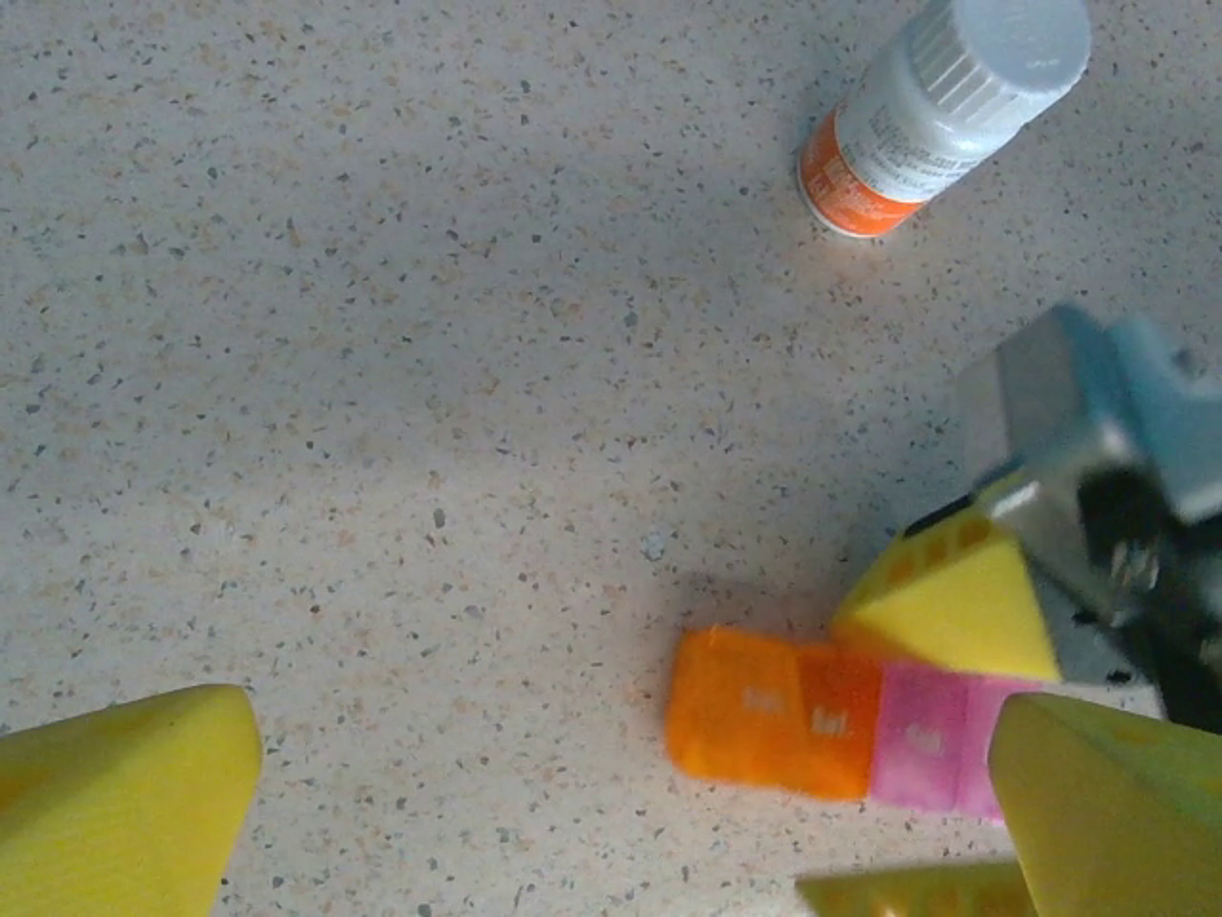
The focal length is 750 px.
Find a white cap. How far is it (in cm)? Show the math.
Pixel: (995, 62)
Edges: (913, 66), (1085, 66)
Span in the image = 1085 - 913 = 172 px
True span ≈ 4.1 cm
Depth = focal length * true span / span in the image = 750 * 4.1 / 172 = 17.9 cm
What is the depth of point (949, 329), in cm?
26.2
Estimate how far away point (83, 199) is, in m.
0.206
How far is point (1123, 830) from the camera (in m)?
0.070
